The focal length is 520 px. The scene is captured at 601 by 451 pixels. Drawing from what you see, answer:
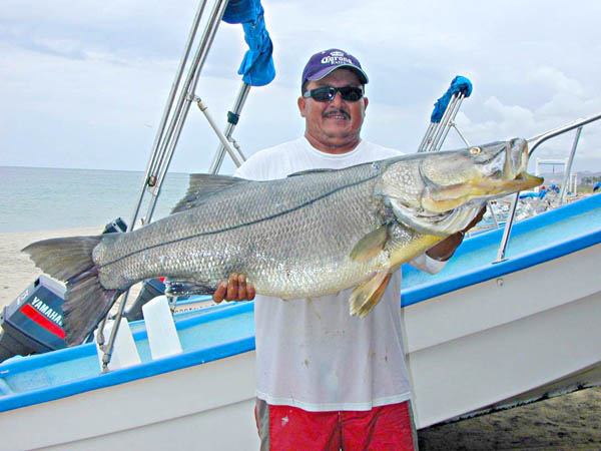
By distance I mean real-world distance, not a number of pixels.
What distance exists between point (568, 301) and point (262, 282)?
203 cm

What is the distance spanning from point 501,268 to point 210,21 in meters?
2.47

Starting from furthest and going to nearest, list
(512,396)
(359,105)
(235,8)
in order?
(235,8), (512,396), (359,105)

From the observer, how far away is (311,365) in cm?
235

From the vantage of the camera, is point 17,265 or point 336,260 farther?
point 17,265

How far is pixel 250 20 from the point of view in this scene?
4082 millimetres

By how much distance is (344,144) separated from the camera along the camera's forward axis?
259 cm

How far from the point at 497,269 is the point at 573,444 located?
5.33ft

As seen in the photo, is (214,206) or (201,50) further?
(201,50)

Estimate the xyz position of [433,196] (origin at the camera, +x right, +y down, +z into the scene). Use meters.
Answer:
(0.53, -0.11, 2.09)

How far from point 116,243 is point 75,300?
328mm

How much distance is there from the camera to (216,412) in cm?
342

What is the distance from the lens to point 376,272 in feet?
7.13

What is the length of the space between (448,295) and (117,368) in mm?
2217

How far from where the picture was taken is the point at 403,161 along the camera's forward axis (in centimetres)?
219

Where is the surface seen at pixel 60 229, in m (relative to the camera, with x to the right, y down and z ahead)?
(-13.31, 0.19, 28.97)

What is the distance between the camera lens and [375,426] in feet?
7.59

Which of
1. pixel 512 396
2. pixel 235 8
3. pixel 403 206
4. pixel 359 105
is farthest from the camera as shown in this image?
pixel 235 8

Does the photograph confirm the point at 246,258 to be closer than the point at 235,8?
Yes

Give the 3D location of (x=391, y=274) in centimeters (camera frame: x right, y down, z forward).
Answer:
(39, 21, 223)

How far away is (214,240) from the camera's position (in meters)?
2.36

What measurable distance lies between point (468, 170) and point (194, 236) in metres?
1.21

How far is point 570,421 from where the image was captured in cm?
423
